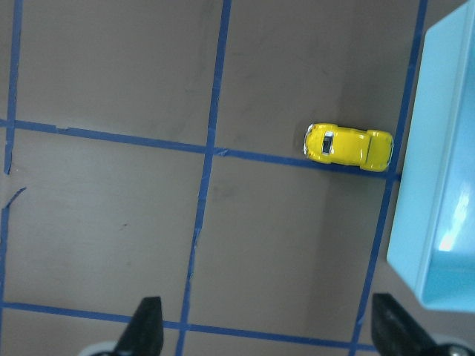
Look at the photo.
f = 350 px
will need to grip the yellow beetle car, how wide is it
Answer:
~1.7 inches
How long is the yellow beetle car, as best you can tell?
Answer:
~4.3 inches
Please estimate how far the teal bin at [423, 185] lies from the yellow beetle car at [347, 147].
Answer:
~3.7 inches
